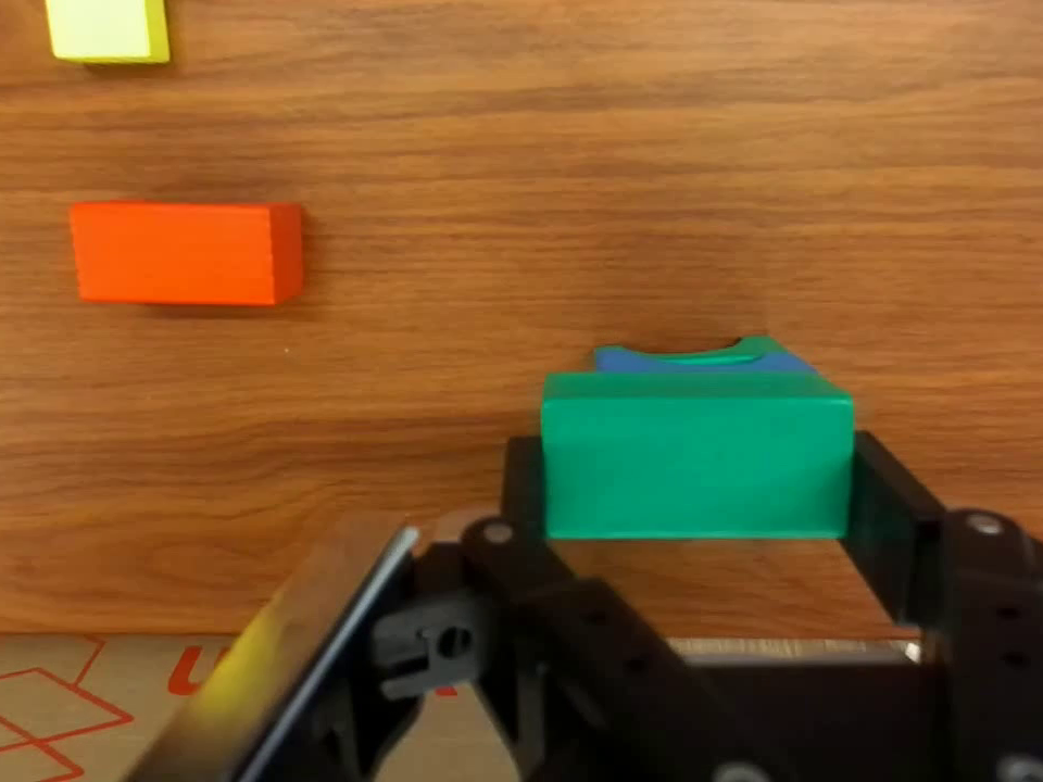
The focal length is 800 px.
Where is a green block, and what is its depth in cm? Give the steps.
Position in the image: (696, 461)
Opposite edges: (696, 374), (696, 538)
Span in the image = 538 - 374 = 164 px
Physical span ≈ 3.4 cm
Distance from the camera = focal length * physical span / span in the image = 800 * 3.4 / 164 = 16.6 cm
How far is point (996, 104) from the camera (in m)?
0.253
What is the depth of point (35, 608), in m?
0.312
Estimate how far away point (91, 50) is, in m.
0.240
